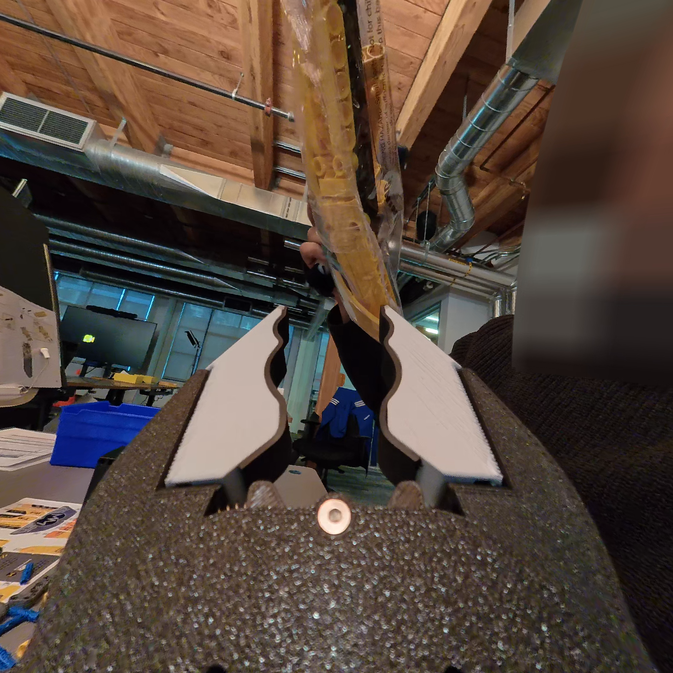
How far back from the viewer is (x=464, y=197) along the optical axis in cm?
233.1

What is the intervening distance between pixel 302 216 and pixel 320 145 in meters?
3.04

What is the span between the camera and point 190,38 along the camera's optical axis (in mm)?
2198

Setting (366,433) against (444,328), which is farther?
(444,328)

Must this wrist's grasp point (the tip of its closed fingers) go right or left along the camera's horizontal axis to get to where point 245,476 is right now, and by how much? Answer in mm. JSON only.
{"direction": "left", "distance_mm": 21}

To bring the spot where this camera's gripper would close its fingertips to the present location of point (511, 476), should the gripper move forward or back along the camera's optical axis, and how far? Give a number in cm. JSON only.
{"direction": "back", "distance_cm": 9.0}

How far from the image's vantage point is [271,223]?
298.8 centimetres

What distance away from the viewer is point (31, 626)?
20.5 centimetres

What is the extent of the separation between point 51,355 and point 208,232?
470.6 cm

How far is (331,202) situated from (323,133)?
0.090 feet

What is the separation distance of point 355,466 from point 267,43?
10.547 feet

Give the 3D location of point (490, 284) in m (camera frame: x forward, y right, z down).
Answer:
(3.172, 1.735, -0.581)

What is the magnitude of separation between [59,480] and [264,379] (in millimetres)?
591

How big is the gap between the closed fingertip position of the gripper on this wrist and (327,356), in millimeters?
3095

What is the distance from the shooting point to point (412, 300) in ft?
14.96

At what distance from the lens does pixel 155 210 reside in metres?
4.23

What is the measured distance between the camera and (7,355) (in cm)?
35.5

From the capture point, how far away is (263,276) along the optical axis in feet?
16.08

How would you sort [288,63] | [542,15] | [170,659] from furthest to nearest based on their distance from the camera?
[288,63]
[542,15]
[170,659]

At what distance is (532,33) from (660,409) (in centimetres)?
186.4

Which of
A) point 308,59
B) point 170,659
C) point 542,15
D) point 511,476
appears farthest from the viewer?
point 542,15

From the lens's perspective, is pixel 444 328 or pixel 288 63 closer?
pixel 288 63

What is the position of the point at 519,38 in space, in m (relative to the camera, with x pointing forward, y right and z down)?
(1.320, 0.858, -1.392)

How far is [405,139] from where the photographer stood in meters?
2.30

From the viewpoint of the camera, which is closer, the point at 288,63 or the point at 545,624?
the point at 545,624

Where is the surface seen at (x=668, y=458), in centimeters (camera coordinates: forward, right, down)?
(19.8, 23.3, 8.5)

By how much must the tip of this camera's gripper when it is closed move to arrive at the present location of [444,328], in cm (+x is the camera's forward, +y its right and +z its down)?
(329.0, 131.8, -8.6)
